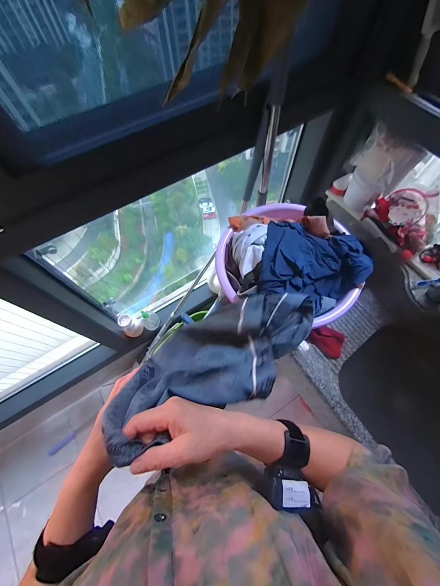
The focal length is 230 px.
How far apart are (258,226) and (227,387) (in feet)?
1.376

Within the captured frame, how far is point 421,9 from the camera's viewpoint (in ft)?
1.781

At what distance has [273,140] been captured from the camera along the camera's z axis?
57.4 centimetres

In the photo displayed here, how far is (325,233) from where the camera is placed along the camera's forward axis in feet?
2.100

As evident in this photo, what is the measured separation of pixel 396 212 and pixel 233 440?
0.906 m

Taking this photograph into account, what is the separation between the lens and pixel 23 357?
1.219 meters

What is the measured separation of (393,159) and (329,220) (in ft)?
0.993

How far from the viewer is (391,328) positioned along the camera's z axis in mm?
928

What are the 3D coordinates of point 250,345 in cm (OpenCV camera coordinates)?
(6.6, 11.5, 50.7)

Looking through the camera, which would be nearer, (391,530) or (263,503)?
(391,530)

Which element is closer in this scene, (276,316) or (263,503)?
(263,503)

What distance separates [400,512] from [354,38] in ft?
2.958

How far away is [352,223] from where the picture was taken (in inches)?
35.14

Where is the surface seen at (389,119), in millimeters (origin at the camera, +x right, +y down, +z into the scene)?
(491, -503, 676)

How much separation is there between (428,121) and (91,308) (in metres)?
1.374

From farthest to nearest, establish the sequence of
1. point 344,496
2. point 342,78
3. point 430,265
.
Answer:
1. point 430,265
2. point 342,78
3. point 344,496

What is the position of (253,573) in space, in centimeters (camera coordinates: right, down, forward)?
(2.8, 23.6, 19.6)

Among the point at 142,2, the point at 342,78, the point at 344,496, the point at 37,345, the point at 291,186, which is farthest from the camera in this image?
the point at 37,345

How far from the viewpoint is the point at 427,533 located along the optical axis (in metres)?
0.201

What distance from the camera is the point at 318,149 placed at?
2.752 feet

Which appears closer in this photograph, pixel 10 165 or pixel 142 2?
pixel 142 2

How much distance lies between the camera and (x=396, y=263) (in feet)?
2.628

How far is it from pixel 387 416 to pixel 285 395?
53.7cm
